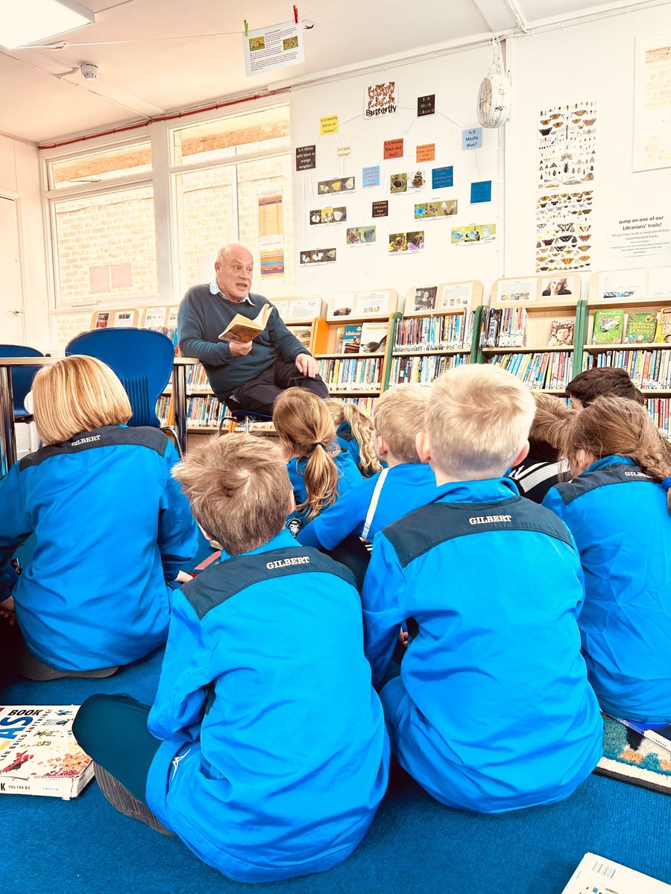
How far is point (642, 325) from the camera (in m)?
4.188
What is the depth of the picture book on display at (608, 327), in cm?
427.7
